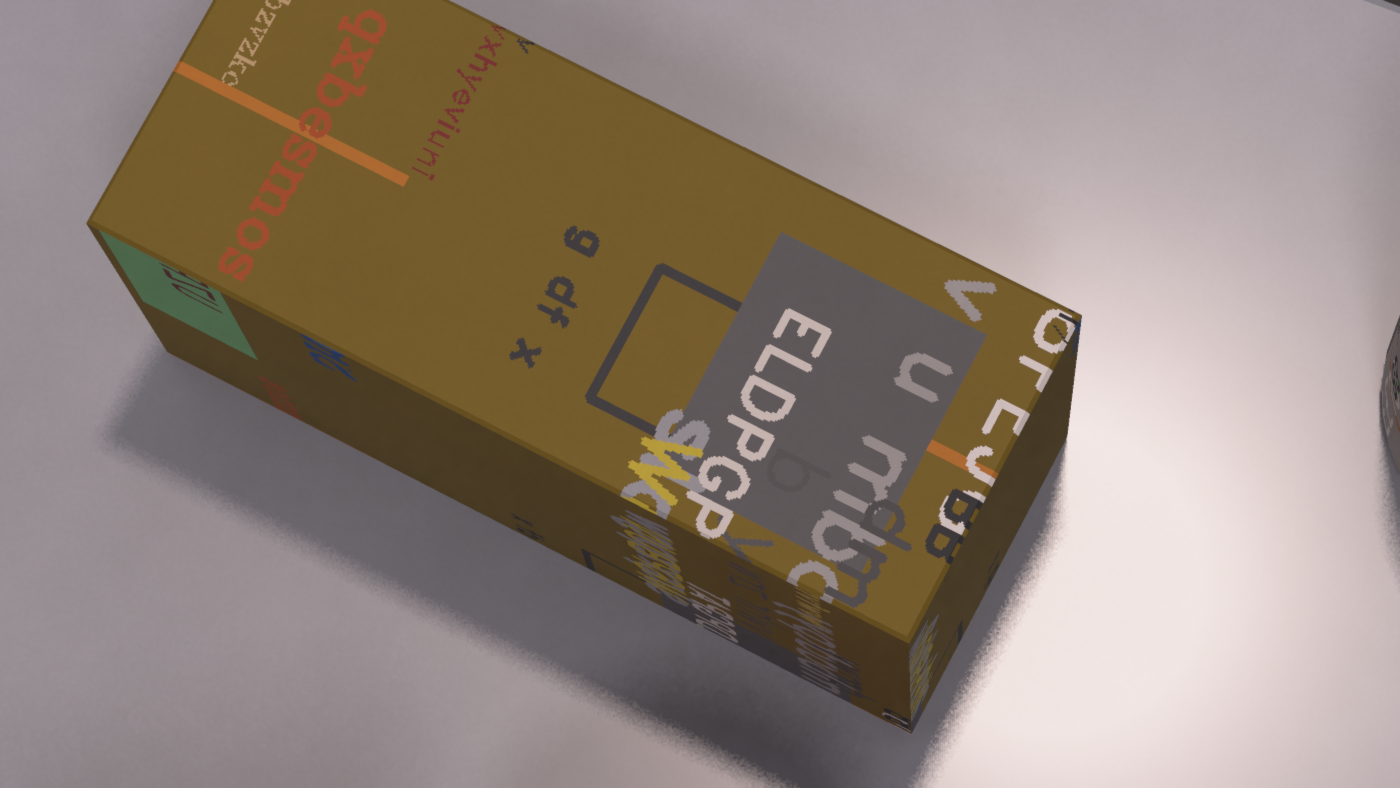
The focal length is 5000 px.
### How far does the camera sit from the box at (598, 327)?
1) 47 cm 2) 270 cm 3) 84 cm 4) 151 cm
3)

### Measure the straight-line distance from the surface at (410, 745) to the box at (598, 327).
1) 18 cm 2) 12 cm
2)

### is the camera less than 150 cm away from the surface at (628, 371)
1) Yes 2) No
1)

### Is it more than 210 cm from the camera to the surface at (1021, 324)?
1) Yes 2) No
2)

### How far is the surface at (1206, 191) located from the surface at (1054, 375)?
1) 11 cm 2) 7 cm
1)

